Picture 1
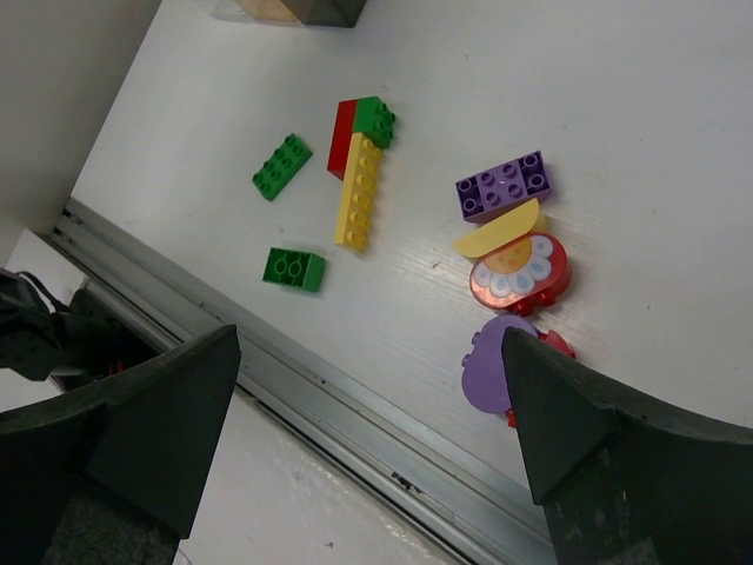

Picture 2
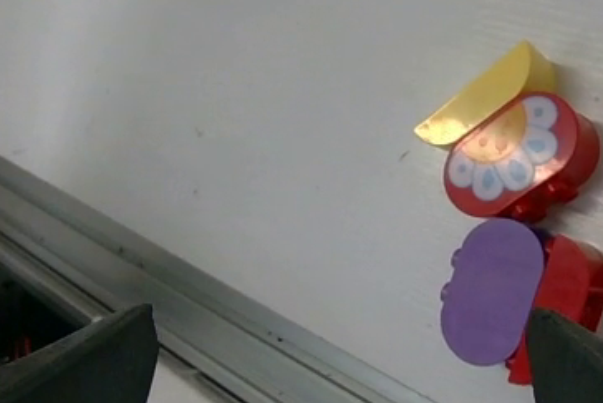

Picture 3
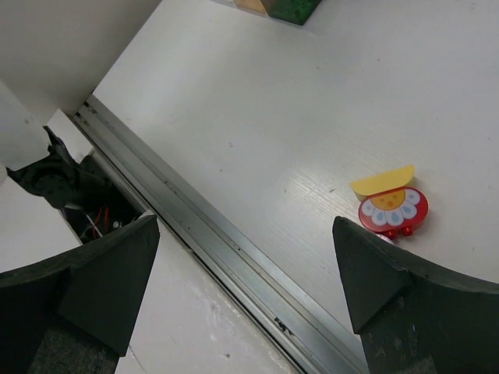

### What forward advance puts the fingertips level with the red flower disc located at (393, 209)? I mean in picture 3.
0.091 m ahead.

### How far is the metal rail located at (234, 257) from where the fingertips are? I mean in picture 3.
Something like 0.253 m.

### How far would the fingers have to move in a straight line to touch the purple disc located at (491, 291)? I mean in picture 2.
That's about 0.135 m.

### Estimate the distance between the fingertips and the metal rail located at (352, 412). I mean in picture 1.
It's 0.238 m.

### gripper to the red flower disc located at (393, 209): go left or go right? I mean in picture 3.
I'd say right.

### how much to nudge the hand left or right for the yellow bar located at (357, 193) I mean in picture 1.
0.020 m to the left, roughly.

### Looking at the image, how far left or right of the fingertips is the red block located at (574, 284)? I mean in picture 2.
Something like 0.087 m to the right.

